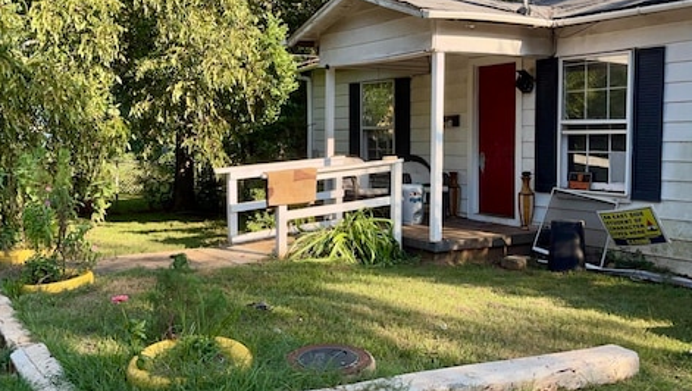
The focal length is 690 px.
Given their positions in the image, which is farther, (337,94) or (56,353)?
(337,94)

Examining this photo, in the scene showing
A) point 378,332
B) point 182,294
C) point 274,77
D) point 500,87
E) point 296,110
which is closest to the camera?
point 182,294

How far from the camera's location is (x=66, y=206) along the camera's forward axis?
6.15 metres

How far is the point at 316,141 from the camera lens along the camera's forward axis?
499 inches

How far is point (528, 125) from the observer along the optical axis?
335 inches

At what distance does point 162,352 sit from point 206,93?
6726 mm

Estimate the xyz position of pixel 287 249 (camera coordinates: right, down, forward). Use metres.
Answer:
(-0.64, 0.58, 7.54)

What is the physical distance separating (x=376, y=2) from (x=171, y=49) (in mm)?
3169

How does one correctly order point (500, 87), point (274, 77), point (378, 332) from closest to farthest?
point (378, 332), point (500, 87), point (274, 77)

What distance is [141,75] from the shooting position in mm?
9462

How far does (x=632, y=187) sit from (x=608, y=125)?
2.42 feet

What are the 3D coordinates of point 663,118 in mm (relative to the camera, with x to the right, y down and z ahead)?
(3197, -779, 7026)

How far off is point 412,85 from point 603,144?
3.32 m

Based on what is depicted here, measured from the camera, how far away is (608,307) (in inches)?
227

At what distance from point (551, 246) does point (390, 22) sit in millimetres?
3176

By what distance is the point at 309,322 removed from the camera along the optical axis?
16.0ft

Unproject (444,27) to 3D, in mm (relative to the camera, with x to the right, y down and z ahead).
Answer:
(1054, -1803, 7376)

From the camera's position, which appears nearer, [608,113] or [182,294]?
[182,294]

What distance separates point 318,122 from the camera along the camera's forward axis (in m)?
12.6

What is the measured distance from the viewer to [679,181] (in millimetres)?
6949

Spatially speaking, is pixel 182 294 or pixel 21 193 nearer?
pixel 182 294

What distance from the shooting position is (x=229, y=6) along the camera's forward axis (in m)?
9.55

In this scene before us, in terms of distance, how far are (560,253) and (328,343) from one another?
3.81 meters
